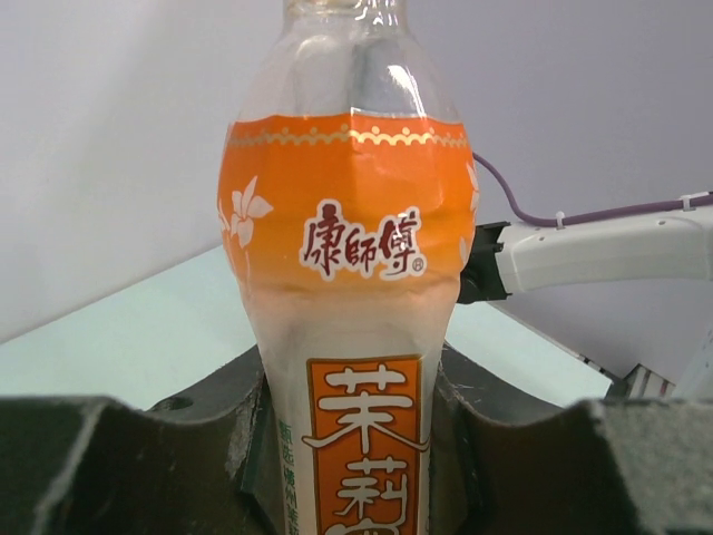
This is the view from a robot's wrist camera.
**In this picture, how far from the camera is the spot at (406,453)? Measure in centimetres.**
9.5cm

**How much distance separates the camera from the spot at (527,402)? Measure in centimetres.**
7.4cm

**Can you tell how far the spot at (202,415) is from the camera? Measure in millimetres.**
68mm

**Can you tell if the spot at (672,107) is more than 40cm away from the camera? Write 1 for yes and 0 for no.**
1

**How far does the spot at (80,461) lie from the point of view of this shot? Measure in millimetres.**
36mm

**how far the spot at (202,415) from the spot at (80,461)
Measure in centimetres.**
3.3cm

